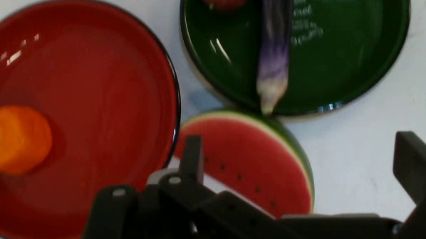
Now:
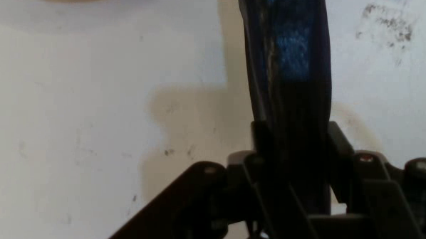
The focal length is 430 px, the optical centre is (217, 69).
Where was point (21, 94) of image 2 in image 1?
out of view
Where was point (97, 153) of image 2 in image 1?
out of view
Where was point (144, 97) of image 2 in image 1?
out of view
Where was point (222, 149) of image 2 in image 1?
out of view
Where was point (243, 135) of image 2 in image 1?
out of view
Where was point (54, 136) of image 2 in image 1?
out of view
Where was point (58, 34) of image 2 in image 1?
out of view
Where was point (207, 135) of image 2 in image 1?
out of view
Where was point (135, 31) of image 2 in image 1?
out of view
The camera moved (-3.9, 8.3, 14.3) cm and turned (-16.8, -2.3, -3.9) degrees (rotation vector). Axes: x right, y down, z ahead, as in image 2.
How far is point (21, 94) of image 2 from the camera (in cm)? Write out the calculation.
Same point in image 1: out of view, so can't triangulate
Estimated depth ≈ 32.3 cm
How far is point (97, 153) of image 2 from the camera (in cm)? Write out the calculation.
Same point in image 1: out of view, so can't triangulate
Estimated depth ≈ 31.5 cm
